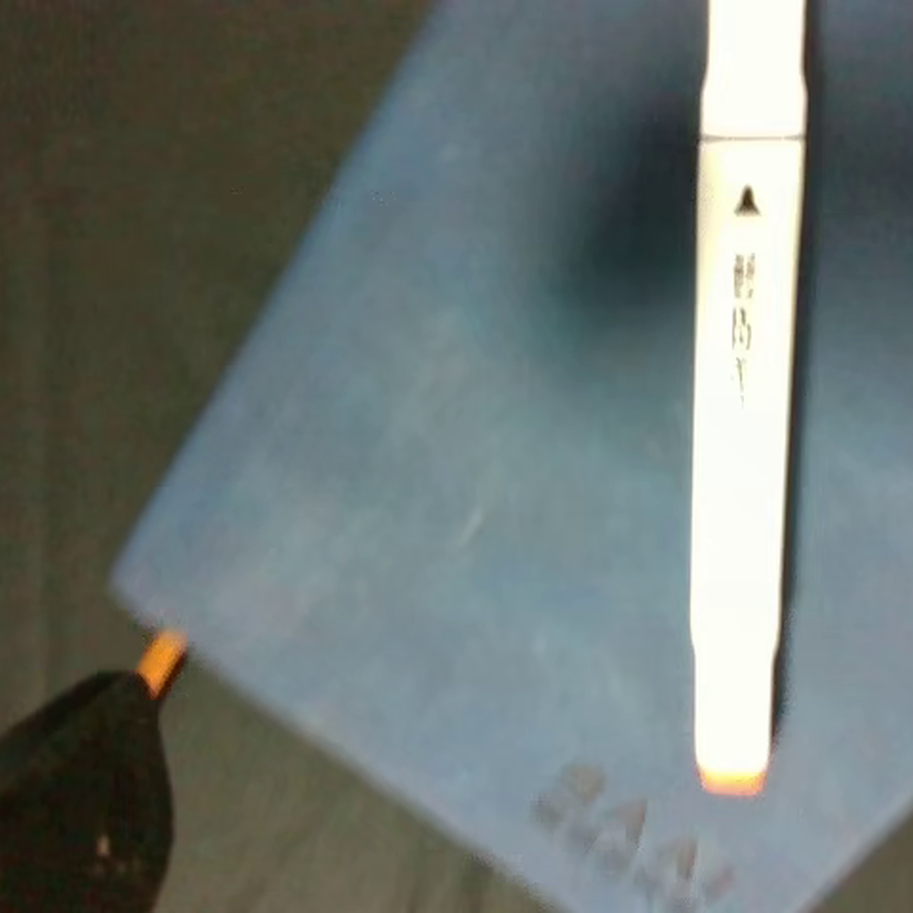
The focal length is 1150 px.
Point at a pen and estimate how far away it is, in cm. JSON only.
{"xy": [746, 438], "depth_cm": 17.8}
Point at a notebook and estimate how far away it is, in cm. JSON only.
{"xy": [434, 495], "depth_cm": 20.5}
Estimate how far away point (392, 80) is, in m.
0.191
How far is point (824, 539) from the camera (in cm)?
18.3
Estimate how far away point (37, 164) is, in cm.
22.1
